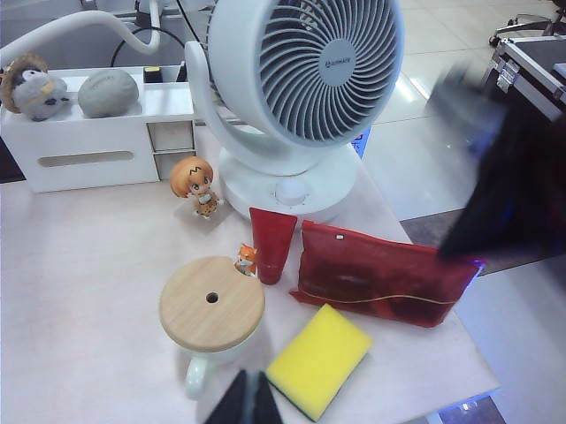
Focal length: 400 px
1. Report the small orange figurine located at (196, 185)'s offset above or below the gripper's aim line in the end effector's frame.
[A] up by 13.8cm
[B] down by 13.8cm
B
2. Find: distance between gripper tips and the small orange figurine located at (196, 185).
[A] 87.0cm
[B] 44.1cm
B
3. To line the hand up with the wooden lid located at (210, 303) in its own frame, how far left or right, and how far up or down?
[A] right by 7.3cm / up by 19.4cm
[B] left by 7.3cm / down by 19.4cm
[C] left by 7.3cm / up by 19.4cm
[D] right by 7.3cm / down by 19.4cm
B
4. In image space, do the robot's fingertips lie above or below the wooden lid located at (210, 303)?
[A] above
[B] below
B
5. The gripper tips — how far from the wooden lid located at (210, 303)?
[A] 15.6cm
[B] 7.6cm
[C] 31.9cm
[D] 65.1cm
C
